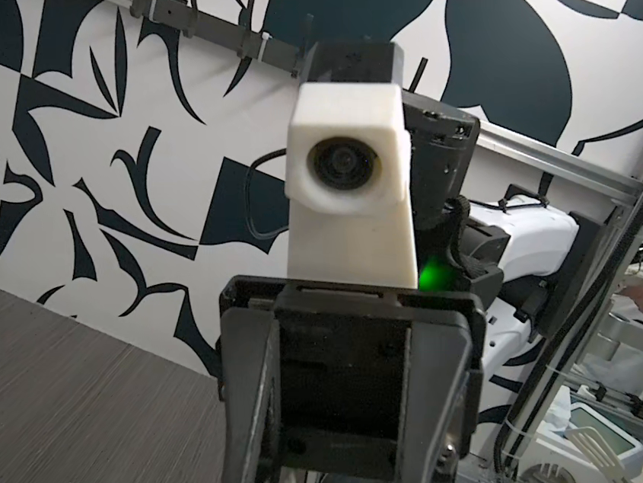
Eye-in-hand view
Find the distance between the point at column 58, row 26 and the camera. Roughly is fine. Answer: about 72 centimeters
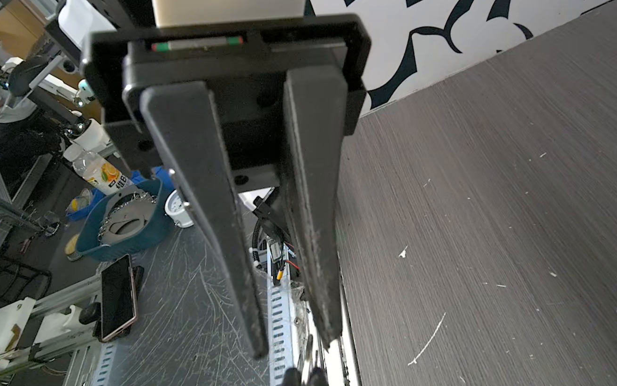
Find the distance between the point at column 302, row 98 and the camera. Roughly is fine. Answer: about 10 centimeters
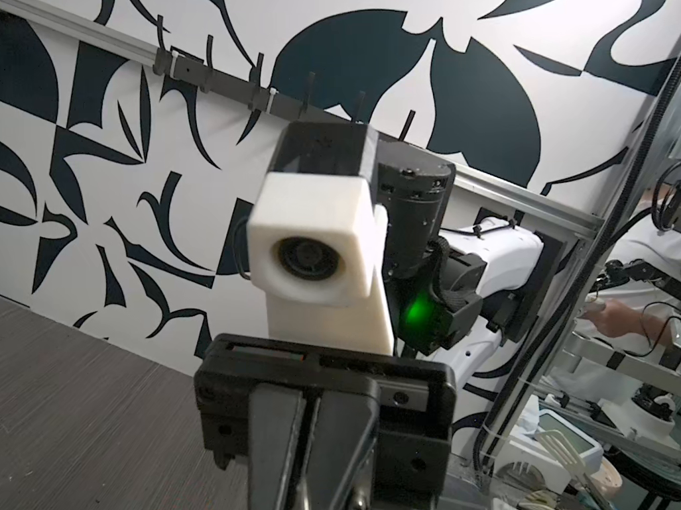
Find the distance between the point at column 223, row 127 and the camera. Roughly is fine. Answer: about 72 centimeters
